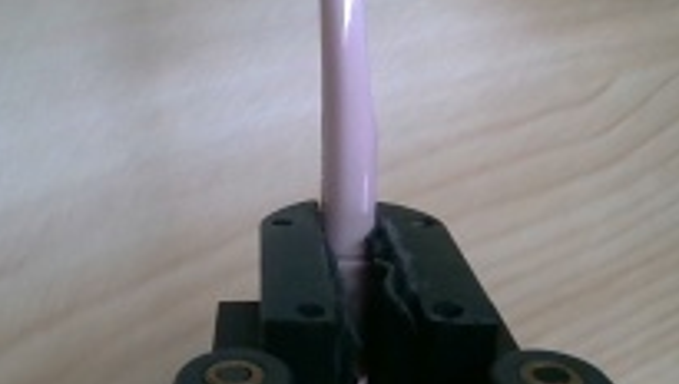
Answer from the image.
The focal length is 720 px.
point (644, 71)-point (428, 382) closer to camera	point (428, 382)
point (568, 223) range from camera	197 mm
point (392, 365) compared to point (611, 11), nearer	point (392, 365)
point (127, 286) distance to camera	149 mm
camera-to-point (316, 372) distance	79 mm
